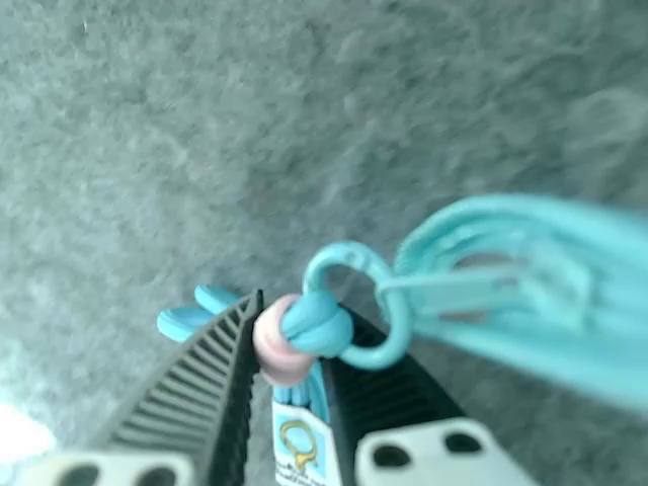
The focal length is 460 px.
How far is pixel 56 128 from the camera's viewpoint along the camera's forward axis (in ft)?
0.501

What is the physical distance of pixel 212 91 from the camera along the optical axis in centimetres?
15.0

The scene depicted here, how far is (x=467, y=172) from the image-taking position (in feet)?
0.483

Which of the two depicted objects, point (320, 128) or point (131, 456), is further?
point (320, 128)

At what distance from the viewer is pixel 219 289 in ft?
0.493

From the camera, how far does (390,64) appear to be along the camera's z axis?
0.480ft

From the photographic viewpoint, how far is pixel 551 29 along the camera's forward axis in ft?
0.469

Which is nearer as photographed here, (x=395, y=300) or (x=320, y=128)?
(x=395, y=300)

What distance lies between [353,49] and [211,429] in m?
0.120

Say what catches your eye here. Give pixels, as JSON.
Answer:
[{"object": "ring", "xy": [356, 305]}]

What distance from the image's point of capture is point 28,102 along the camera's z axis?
6.02 inches

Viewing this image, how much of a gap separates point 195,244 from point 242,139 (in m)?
0.038

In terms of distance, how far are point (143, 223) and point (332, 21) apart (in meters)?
0.090

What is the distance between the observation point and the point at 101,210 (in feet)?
0.505

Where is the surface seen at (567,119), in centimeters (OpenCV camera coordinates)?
(7.7, -3.9, 14.4)

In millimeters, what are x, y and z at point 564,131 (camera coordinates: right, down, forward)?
(76, -36, 145)
